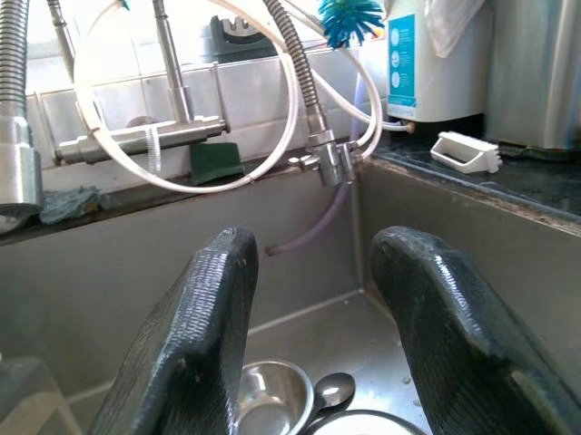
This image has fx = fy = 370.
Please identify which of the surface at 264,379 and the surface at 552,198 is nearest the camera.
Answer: the surface at 552,198
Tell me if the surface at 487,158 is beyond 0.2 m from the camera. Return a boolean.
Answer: true
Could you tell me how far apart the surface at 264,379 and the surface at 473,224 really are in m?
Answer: 0.27 m
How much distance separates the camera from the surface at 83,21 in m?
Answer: 0.36 m
